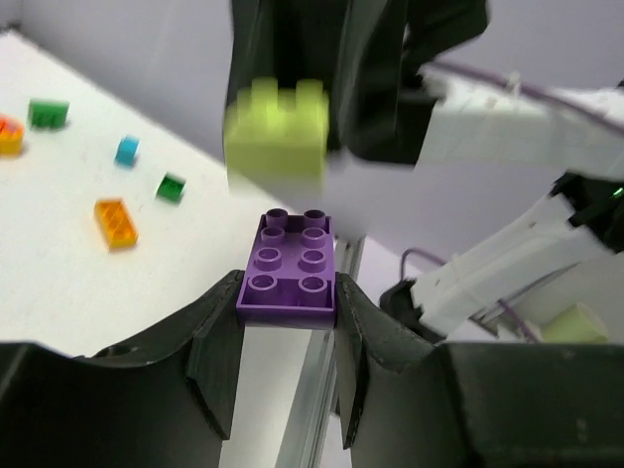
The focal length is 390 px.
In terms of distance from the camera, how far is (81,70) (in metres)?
0.710

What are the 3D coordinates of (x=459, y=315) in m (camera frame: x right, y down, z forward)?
(0.172, 0.095, 0.454)

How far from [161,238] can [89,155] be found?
16.9 centimetres

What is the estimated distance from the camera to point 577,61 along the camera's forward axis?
54.0cm

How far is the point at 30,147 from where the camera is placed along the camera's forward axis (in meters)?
0.504

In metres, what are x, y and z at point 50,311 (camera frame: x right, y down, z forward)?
(-0.268, 0.080, 0.388)

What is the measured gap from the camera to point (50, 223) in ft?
1.477

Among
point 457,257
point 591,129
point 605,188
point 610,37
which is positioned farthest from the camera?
point 610,37

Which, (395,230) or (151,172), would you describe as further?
(395,230)

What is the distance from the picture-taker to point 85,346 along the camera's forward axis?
0.386 m

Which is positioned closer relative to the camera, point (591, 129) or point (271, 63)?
point (271, 63)

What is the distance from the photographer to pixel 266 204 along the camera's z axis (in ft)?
2.292

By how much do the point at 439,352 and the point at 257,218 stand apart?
0.631m

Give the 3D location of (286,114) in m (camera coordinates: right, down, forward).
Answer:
(-0.008, -0.039, 0.128)

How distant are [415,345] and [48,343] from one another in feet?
1.343

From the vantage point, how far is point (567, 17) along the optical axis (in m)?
0.515

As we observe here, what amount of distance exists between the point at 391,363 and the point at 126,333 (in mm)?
421

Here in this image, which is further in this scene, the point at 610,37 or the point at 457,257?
the point at 610,37

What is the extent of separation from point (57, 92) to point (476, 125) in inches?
24.41

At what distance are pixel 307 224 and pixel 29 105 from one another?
547mm

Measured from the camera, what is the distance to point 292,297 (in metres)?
0.131

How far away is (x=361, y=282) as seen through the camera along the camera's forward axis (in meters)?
0.693

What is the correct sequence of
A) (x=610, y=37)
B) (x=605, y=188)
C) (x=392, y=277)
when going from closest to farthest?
1. (x=605, y=188)
2. (x=610, y=37)
3. (x=392, y=277)
